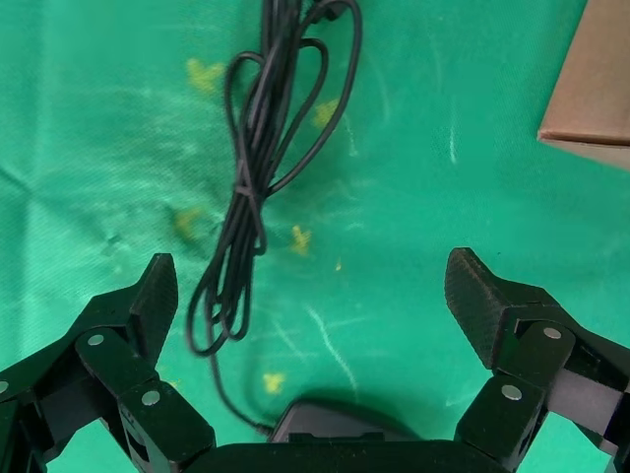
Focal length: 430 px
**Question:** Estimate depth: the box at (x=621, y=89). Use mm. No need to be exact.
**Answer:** 205 millimeters from the camera.

